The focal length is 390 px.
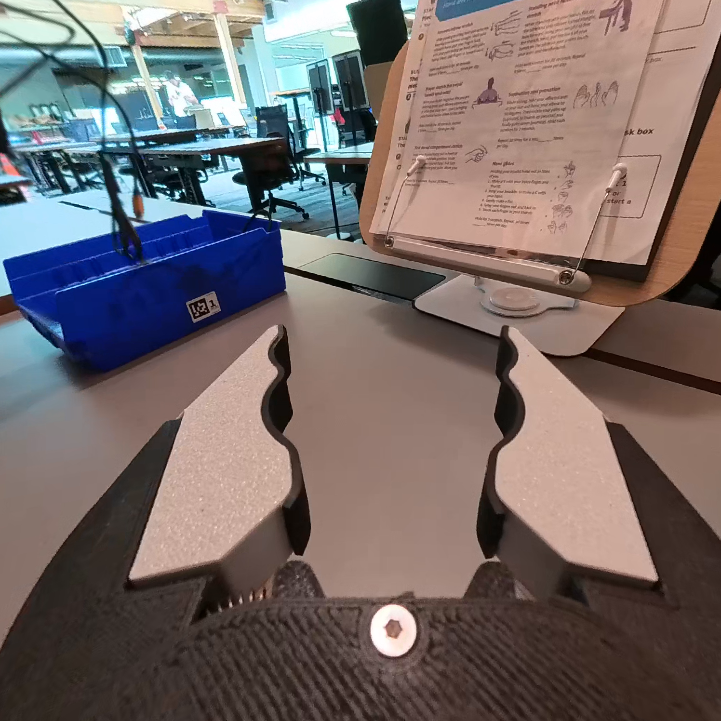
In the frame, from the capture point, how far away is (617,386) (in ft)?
1.103

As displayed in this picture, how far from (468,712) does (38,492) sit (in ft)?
1.292

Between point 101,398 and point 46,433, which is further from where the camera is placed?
point 101,398

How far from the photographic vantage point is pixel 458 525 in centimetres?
25.0

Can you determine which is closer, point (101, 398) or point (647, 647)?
point (647, 647)

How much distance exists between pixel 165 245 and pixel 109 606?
2.273 ft

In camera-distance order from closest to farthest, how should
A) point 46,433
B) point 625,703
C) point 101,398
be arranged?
point 625,703
point 46,433
point 101,398

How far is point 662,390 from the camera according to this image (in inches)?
12.70

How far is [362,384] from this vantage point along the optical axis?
391 millimetres

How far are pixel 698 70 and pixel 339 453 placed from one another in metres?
0.384

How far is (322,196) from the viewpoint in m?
4.968

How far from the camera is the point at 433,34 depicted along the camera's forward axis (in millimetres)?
397

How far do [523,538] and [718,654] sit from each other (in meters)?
0.027

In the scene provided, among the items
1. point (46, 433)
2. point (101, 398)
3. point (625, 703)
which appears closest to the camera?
point (625, 703)

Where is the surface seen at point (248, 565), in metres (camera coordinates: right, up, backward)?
(-0.018, -0.034, -0.068)

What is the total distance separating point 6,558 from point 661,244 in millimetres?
509

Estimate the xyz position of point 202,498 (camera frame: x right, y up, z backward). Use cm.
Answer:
(-2.8, -2.5, -7.3)

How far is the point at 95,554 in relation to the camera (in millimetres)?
66

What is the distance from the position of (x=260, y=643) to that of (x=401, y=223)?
0.414m

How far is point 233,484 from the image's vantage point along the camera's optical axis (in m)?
0.076

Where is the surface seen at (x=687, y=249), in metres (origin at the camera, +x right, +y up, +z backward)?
(0.239, 0.081, -0.261)

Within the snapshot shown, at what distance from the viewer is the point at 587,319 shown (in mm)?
429
